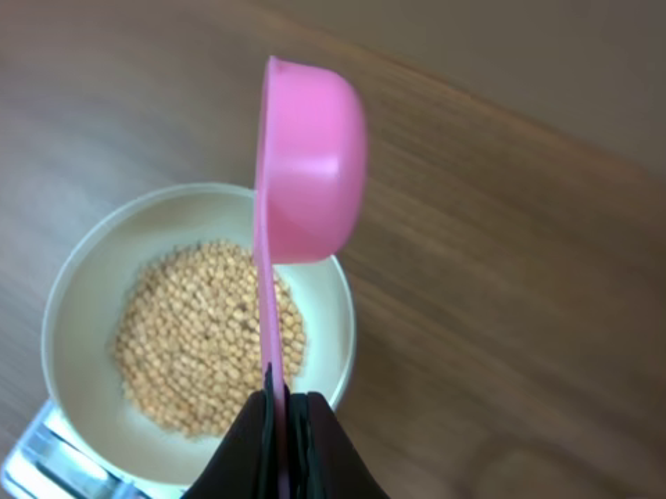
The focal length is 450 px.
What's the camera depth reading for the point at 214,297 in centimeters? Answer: Somewhere near 29.0 centimeters.
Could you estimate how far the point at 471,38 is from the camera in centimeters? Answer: Around 48.4 centimeters.
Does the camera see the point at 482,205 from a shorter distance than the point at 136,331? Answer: no
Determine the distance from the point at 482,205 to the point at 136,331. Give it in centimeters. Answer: They're about 30.1 centimeters apart.
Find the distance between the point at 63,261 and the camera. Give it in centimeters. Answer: Estimated at 34.1 centimeters.
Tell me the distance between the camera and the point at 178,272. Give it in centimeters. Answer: 29.1 centimeters from the camera.
